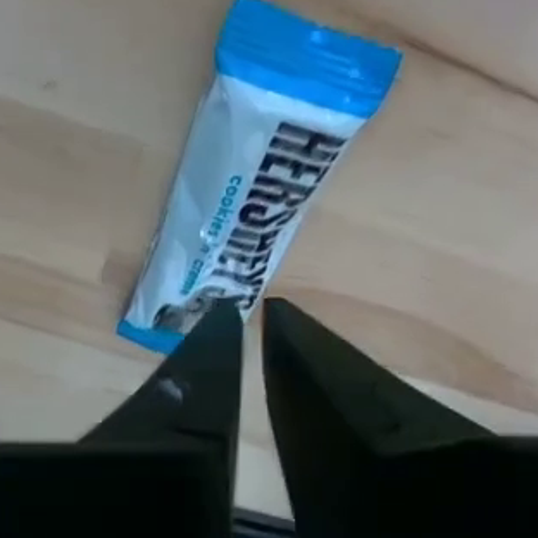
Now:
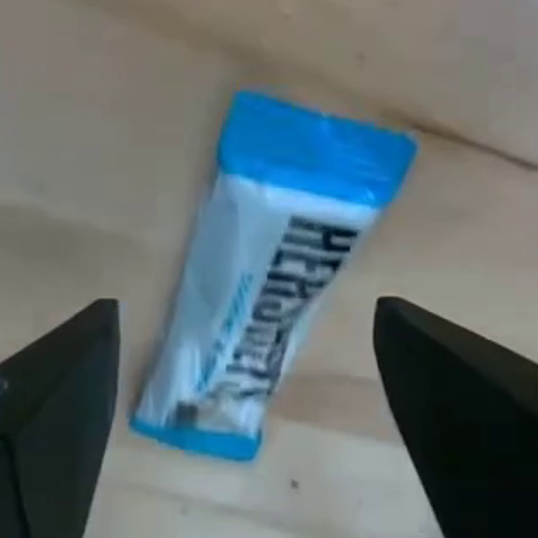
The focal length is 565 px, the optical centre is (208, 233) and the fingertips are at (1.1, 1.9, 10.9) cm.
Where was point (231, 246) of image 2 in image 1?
[222, 148]
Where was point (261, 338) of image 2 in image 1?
[246, 243]
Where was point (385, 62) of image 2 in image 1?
out of view
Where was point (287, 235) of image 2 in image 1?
[275, 140]
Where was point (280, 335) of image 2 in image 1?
[264, 240]
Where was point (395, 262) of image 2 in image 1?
[377, 176]
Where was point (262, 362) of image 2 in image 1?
[247, 268]
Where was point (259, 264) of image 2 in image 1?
[247, 167]
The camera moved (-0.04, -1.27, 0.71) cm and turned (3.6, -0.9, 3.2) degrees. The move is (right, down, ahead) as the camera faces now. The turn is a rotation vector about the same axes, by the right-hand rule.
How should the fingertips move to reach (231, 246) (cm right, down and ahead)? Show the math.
In image 1: (222, 148)
Lens distortion: small
Without the rotation = (222, 148) rotated by (-3.6, 0.9, -3.2) degrees = (227, 183)
Parallax in y = 183 − 246 = -63 px
Pixels from centre = 183 − 233 = -50 px
Depth = (focal length × move down − pixels from centre × move ahead) ÷ parallax = (565 × (-1.27) − (-50) × 0.71) ÷ (-63) = (-717.55 − (-35.5)) ÷ (-63) = -682.05 ÷ (-63) = 10.8 cm
Right of the camera = (x − centre x) × depth ÷ focal length = (231 − 208) × 10.8 ÷ 565 = 0.4 cm
Down from the camera = (y − centre y) × depth ÷ focal length = (246 − 233) × 10.8 ÷ 565 = 0.2 cm
Offset = (right, down, depth) − fingertips = (0.4, 0.2, 10.8) − (1.1, 1.9, 10.9) = (-0.7, -1.7, -0.1) cm
Is that point where the fingertips would close? maybe
